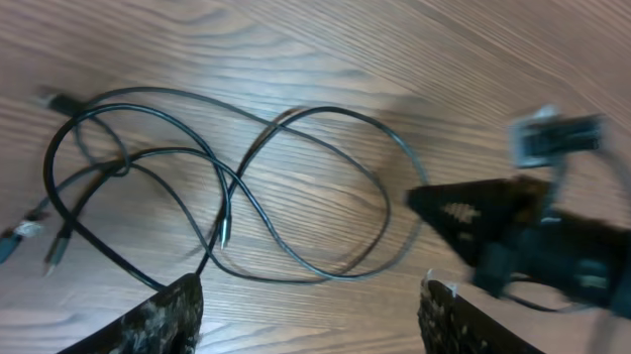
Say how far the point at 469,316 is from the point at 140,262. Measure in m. A string stretched from the point at 469,316 to the point at 140,262 would measure 0.293 meters.
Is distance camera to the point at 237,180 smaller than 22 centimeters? No
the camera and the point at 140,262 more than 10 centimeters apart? Yes
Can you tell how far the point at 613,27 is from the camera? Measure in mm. The range from the camera to the point at 613,27 is 466 millimeters.
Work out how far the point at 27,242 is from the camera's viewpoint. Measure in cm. Relative to the camera, the point at 27,242 sits at a depth of 25.7 centimeters.
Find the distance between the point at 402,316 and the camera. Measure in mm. The distance from the camera to the point at 402,316 is 414 millimeters.
